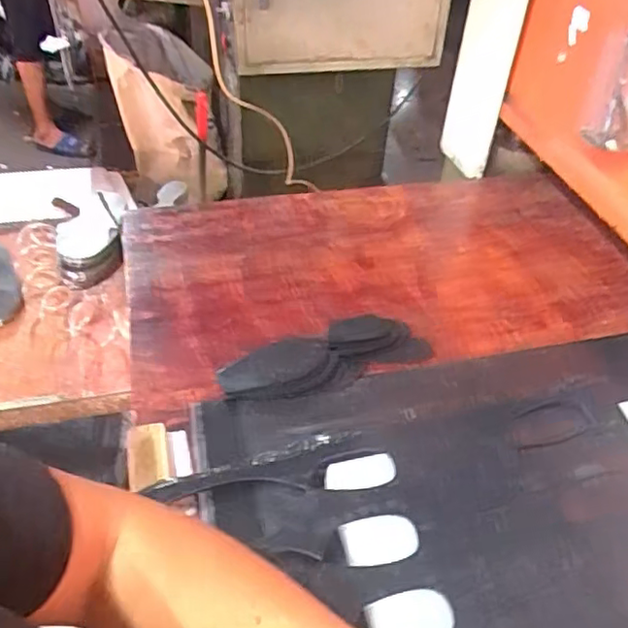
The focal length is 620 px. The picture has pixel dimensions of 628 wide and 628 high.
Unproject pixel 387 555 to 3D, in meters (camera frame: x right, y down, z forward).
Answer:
(0.057, 0.188, 0.467)

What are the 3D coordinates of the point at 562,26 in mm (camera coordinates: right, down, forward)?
(344, -395, 878)

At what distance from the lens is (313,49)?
1.749 m

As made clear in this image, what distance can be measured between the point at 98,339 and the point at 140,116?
167.4cm

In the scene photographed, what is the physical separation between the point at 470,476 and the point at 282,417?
19.1cm

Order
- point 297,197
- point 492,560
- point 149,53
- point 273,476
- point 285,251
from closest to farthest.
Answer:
point 492,560
point 273,476
point 285,251
point 297,197
point 149,53

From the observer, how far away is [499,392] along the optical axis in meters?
0.604

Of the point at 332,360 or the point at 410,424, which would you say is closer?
the point at 410,424

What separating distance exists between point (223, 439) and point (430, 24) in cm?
147.6

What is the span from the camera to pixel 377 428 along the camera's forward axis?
56.8 centimetres

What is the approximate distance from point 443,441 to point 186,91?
200.3cm

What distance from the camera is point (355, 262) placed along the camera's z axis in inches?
33.22

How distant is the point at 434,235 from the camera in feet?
2.974

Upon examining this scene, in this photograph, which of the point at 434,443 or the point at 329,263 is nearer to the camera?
the point at 434,443

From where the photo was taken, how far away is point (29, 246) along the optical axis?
114.4 cm

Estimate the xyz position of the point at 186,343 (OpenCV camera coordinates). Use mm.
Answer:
(-142, 34, 698)

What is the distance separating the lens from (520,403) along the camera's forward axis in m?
0.586

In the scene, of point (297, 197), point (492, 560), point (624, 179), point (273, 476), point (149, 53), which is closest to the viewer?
point (492, 560)

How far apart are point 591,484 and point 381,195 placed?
0.566m

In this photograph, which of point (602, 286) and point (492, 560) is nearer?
point (492, 560)

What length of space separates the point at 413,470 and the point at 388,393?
0.131m

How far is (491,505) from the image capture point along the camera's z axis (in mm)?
504

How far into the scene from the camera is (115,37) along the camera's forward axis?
2252mm
